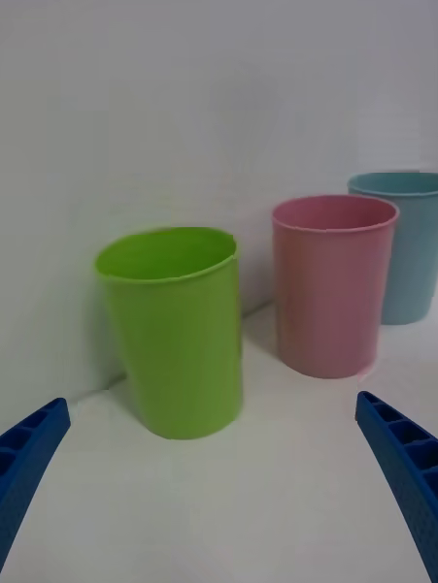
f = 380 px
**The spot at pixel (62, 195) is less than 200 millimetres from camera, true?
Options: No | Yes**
No

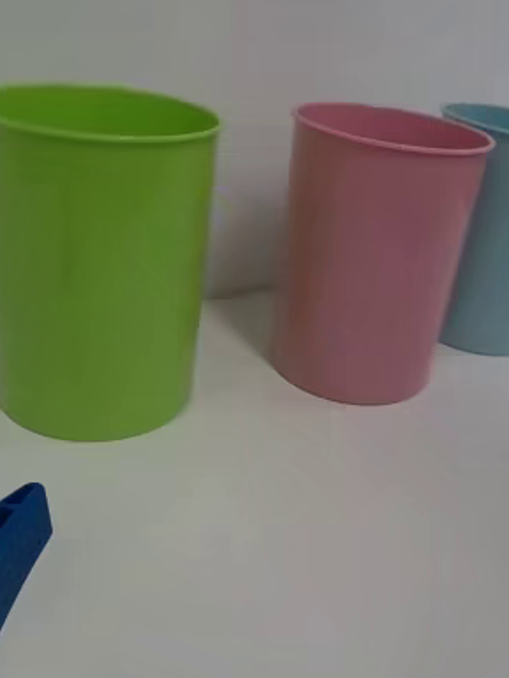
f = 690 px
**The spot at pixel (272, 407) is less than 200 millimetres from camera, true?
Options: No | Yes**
No

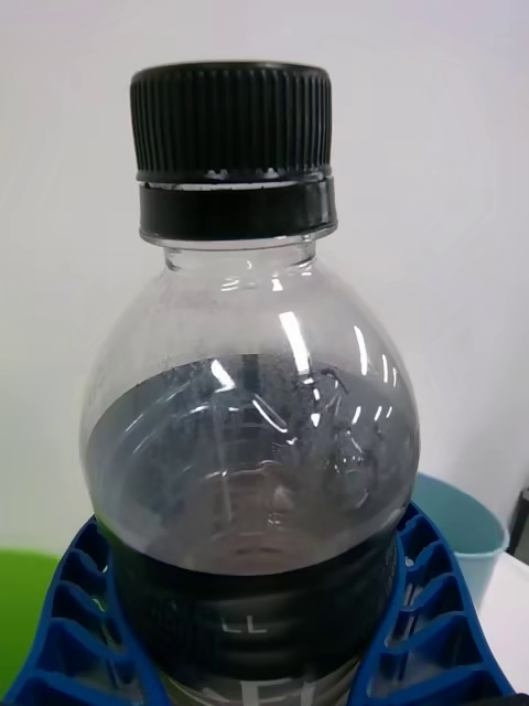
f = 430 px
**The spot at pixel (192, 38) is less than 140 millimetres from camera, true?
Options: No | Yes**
No

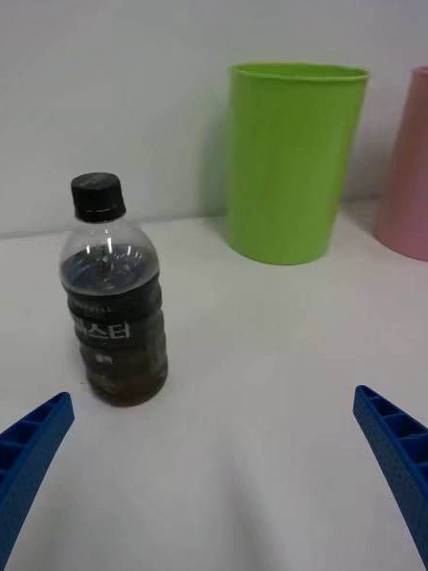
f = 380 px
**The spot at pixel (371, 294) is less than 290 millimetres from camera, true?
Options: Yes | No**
No

